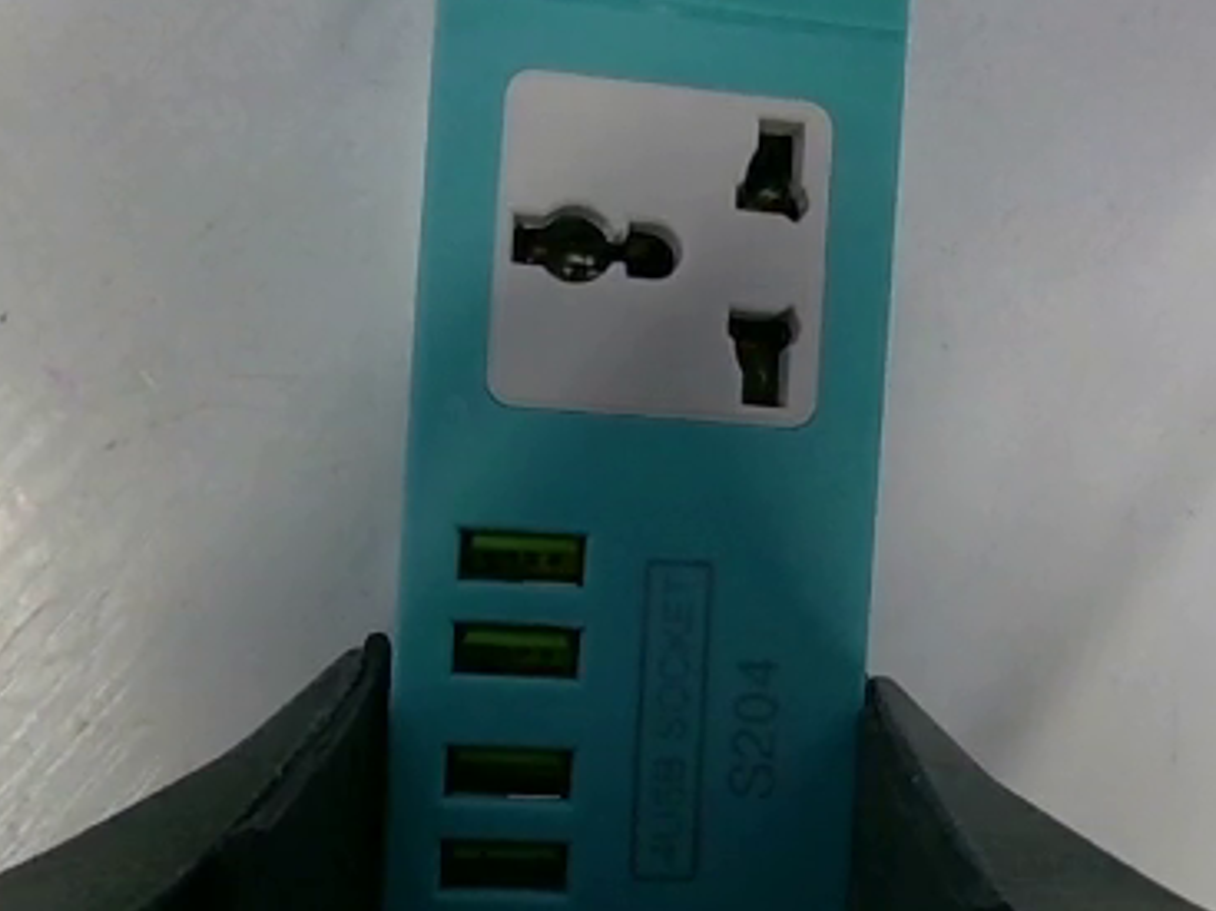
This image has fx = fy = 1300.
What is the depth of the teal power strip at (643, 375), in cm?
13.2
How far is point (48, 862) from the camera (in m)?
0.088
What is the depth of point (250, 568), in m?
0.152
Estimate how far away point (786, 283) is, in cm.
13.3
